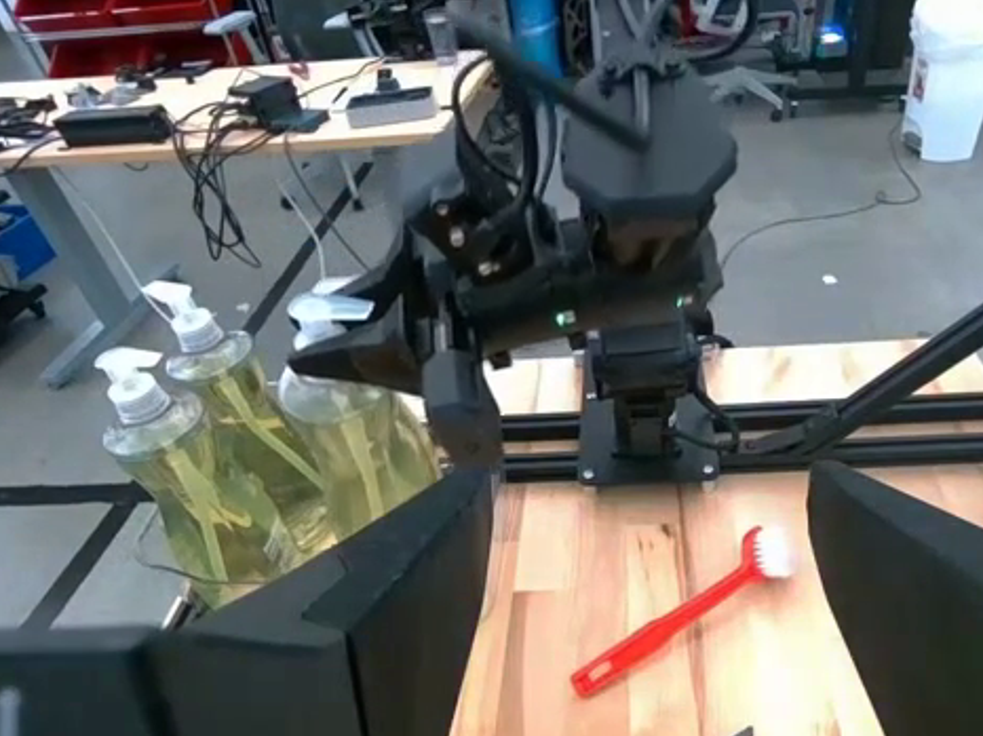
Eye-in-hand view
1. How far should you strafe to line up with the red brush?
11.9 centimeters right
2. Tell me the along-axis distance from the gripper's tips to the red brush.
34.5 centimeters
